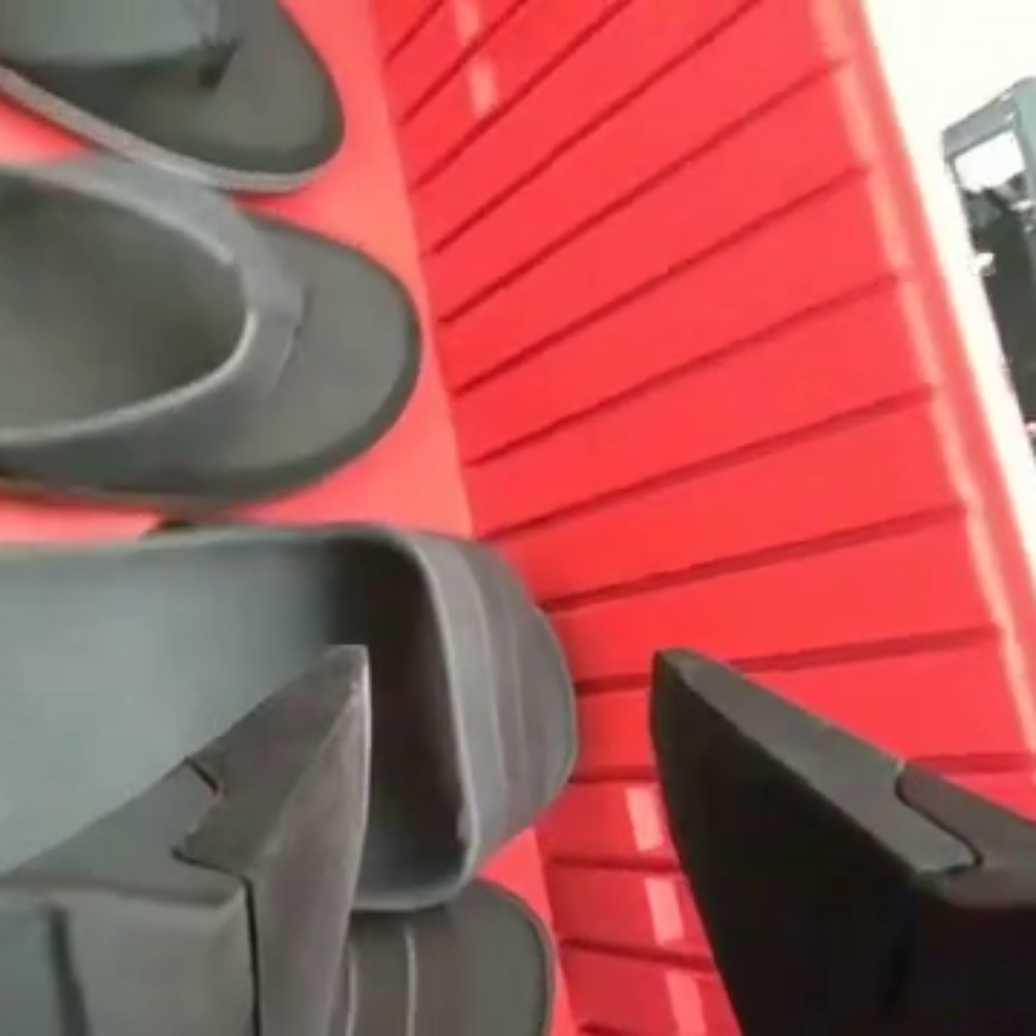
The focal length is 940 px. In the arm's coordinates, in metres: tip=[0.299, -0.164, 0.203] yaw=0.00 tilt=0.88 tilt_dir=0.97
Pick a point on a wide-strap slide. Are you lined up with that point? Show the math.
Wide-strap slide: at (188, 82)
Going straight down, the gripper lands at: (73, 770)
Offset right in the image ≈ 0.011 m
Offset up in the image ≈ 0.244 m
Image right, in the arm's axes = (cos(yaw), sin(yaw)) = (cos(0.00), sin(0.00)) = (1.000, 0.000)
Image up, in the arm's axes = (-sin(yaw), cos(yaw)) = (0.000, 1.000)
Move = offset right * image right + offset up * image up = 0.011 * (1.000, 0.000) + 0.244 * (0.000, 1.000) = (0.011, 0.244) m
Goal = tip + move = (0.299, -0.164) + (0.011, 0.244) = (0.310, 0.080) m
Distance to move = sqrt(0.011^2 + 0.244^2) = 0.244 m
Lined up (within 0.02 m)? 0.244 >= 0.02, so no
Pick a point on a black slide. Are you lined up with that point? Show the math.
Black slide: at (33, 326)
Going straight down, the gripper lands at: (73, 770)
Offset right in the image ≈ -0.028 m
Offset up in the image ≈ 0.129 m
Image right, in the arm's axes = (cos(yaw), sin(yaw)) = (cos(0.00), sin(0.00)) = (1.000, 0.000)
Image up, in the arm's axes = (-sin(yaw), cos(yaw)) = (0.000, 1.000)
Move = offset right * image right + offset up * image up = -0.028 * (1.000, 0.000) + 0.129 * (0.000, 1.000) = (-0.028, 0.129) m
Goal = tip + move = (0.299, -0.164) + (-0.028, 0.129) = (0.271, -0.035) m
Distance to move = sqrt((-0.028)^2 + 0.129^2) = 0.132 m
Lined up (within 0.02 m)? 0.132 >= 0.02, so no
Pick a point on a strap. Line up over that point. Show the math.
Strap: at (130, 441)
Going straight down, the gripper lands at: (73, 770)
Offset right in the image ≈ -0.001 m
Offset up in the image ≈ 0.090 m
Image right, in the arm's axes = (cos(yaw), sin(yaw)) = (cos(0.00), sin(0.00)) = (1.000, 0.000)
Image up, in the arm's axes = (-sin(yaw), cos(yaw)) = (0.000, 1.000)
Move = offset right * image right + offset up * image up = -0.001 * (1.000, 0.000) + 0.090 * (0.000, 1.000) = (-0.001, 0.090) m
Goal = tip + move = (0.299, -0.164) + (-0.001, 0.090) = (0.298, -0.074) m
Distance to move = sqrt((-0.001)^2 + 0.090^2) = 0.090 m
Lined up before the move (within 0.02 m)? 0.090 >= 0.02, so no
